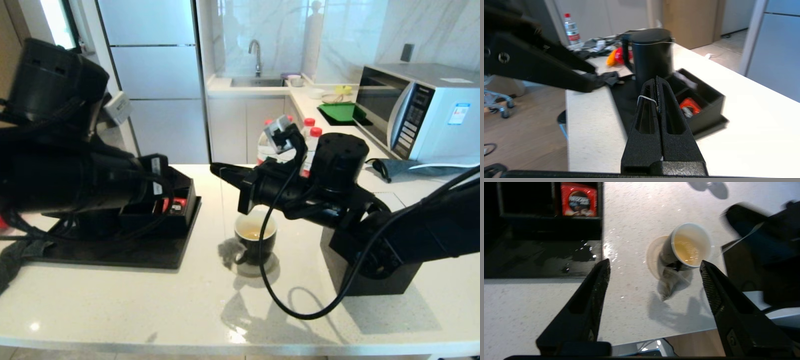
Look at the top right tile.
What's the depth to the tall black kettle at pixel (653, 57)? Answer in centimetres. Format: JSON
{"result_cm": 43}
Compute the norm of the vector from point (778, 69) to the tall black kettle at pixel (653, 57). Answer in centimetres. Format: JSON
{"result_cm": 136}
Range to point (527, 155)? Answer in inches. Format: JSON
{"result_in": 55}
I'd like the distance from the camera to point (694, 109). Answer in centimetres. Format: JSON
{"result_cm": 37}
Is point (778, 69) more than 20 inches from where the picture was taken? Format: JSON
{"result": true}
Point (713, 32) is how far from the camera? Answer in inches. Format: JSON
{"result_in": 101}
